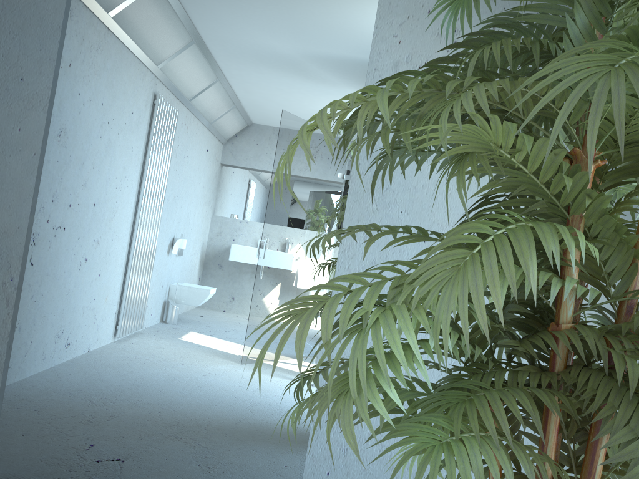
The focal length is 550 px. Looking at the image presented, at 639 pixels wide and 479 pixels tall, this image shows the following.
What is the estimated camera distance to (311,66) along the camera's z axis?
1967 millimetres

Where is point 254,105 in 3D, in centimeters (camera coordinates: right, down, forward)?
(-23, -48, 197)

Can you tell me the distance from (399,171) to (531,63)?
32.4 inches

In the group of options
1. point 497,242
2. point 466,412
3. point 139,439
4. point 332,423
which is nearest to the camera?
point 497,242

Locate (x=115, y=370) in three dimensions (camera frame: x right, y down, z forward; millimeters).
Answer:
(-719, 462, 1954)

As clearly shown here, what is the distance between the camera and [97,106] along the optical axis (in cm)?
198

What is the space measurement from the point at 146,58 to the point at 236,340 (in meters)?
1.06

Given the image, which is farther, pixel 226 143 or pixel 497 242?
pixel 226 143

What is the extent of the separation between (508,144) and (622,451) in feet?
1.30

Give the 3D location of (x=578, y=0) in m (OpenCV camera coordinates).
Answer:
(0.39, -0.36, 0.83)

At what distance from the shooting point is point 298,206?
1.96m

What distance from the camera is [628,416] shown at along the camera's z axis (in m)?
0.67

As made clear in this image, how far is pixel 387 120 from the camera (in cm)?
72

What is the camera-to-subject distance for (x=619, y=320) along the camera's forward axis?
82 centimetres

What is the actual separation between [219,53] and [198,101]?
190mm

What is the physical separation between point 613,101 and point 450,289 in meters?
0.28

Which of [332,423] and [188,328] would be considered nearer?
[332,423]

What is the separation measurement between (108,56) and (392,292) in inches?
66.1

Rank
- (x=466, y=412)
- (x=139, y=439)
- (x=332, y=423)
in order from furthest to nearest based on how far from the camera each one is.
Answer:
(x=139, y=439) > (x=332, y=423) > (x=466, y=412)

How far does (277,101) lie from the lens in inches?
77.4

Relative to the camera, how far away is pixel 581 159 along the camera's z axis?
80cm

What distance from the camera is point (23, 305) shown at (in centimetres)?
197
